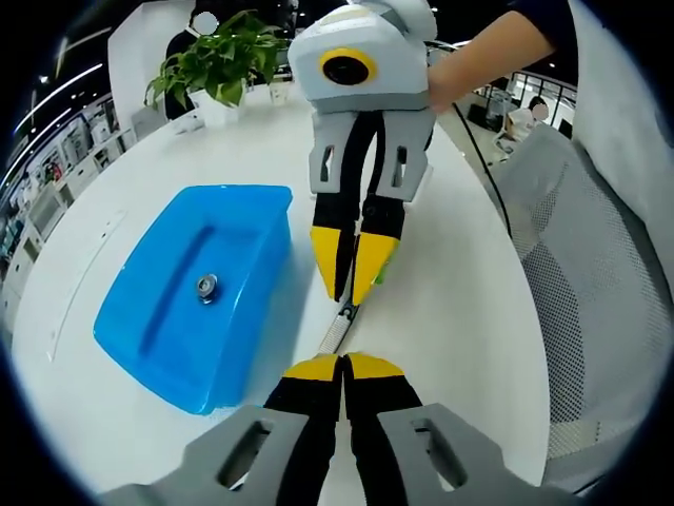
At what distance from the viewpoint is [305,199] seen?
0.811ft

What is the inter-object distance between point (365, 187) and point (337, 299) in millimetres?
171

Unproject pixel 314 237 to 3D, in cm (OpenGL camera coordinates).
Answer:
(-1.7, 1.1, -14.2)

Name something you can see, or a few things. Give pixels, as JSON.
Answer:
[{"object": "grey mesh chair", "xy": [590, 296]}, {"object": "potted plant", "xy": [216, 63]}]

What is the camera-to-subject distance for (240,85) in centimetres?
37.9

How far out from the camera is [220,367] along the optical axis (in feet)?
0.289

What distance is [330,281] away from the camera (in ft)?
0.462

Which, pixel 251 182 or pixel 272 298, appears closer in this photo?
pixel 272 298

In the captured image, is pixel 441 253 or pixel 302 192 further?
pixel 302 192

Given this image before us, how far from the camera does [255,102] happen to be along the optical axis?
2.249 feet

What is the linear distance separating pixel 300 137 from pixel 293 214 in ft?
0.783

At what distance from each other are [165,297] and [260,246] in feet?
0.382

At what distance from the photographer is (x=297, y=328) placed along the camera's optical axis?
150mm

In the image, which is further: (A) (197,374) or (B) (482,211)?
(B) (482,211)

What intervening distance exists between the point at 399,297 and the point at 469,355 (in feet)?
0.242

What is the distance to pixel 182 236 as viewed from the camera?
0.179 meters

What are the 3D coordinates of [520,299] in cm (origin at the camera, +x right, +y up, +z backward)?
(17.8, -4.5, -16.4)

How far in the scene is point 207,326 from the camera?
0.465ft
